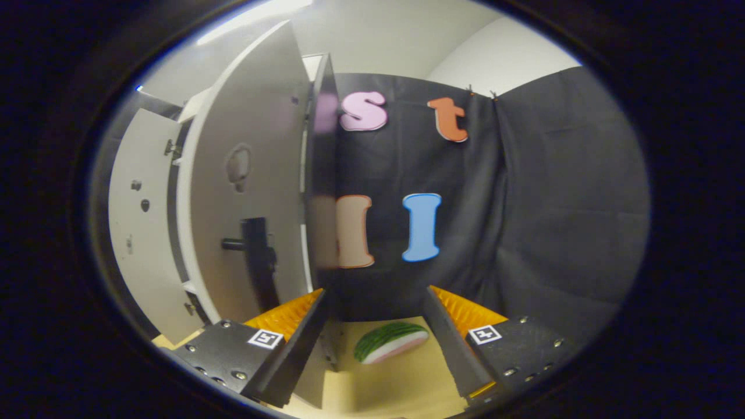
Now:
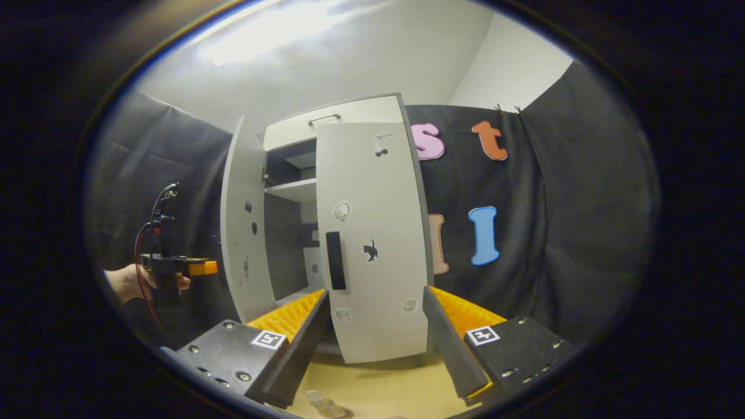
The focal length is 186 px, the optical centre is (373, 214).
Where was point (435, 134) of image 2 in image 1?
[380, 103]
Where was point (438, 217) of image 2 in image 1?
[364, 199]
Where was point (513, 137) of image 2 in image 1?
[479, 120]
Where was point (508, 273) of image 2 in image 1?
[448, 275]
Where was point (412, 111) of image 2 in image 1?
[360, 79]
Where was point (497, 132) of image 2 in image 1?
[459, 112]
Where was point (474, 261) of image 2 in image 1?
[405, 256]
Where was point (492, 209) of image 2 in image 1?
[436, 198]
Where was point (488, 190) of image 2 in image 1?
[433, 175]
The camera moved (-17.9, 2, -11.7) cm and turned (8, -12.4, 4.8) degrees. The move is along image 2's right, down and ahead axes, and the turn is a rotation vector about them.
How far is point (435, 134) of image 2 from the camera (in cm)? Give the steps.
In image 1: (380, 103)
Lens distortion: too large to triangulate
Depth ≈ 83.2 cm
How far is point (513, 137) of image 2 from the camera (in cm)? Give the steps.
In image 1: (479, 120)
Lens distortion: too large to triangulate
Depth ≈ 78.0 cm
